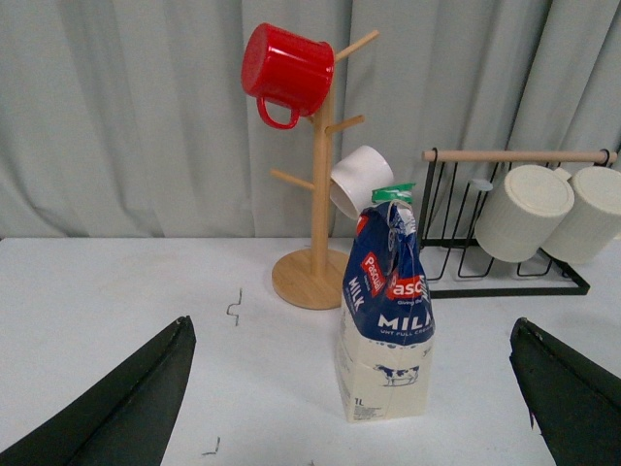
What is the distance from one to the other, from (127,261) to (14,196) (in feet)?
0.617

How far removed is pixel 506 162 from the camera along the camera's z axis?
510 mm

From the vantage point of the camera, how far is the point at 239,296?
0.510m

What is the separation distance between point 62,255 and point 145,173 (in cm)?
19.1

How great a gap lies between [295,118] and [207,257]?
28.1cm

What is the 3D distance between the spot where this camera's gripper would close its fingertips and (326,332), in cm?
36.8

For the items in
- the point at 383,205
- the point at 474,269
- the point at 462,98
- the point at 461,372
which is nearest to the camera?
the point at 383,205

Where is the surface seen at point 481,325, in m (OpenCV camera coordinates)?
(0.210, 0.106, 0.473)

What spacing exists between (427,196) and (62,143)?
1.584 ft

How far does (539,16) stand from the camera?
0.461 meters

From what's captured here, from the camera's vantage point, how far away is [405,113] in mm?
504

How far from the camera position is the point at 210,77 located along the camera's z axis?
1.549ft

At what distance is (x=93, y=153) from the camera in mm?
516

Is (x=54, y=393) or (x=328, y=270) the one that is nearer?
(x=54, y=393)

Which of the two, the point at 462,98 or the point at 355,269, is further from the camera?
the point at 462,98

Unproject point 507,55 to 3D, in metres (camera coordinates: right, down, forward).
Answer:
(0.243, -0.226, 0.473)

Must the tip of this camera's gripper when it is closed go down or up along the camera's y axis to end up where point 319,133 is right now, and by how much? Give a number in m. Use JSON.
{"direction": "up", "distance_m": 0.137}

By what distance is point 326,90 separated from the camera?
376 mm

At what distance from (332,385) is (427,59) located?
0.392 meters

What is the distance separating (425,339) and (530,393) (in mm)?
211

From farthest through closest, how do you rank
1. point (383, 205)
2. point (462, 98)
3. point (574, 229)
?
point (462, 98) > point (574, 229) > point (383, 205)

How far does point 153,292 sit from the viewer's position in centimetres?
51.5

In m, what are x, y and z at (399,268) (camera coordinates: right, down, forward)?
(0.059, 0.020, 0.261)

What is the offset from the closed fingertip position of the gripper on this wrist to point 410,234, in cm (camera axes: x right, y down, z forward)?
(5.8, -2.5, 15.9)

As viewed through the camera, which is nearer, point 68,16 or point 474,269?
point 68,16

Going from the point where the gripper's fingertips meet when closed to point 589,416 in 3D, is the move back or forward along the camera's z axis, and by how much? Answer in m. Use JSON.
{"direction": "back", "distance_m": 0.027}

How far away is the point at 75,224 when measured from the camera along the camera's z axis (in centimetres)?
60.2
